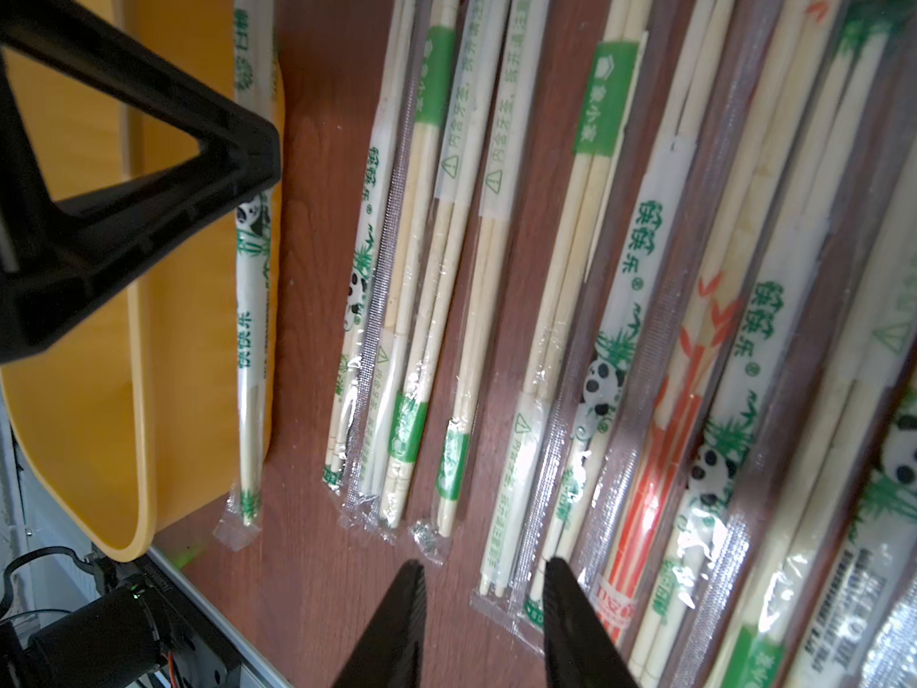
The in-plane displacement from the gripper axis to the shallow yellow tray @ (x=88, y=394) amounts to 245 millimetres left and 39 millimetres down.
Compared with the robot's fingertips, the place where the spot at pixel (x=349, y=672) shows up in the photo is lower.
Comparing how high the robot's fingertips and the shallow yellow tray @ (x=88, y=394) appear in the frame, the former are lower.
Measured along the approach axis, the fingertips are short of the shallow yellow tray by 143 millimetres.
